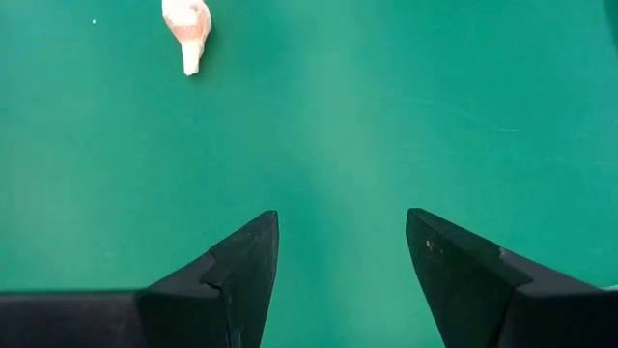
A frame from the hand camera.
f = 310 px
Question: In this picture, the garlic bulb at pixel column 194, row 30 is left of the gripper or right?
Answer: Left.

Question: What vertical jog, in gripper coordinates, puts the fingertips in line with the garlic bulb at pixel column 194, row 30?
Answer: Up by 3.0 inches.

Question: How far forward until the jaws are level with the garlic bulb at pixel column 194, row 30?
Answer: 7.9 inches.

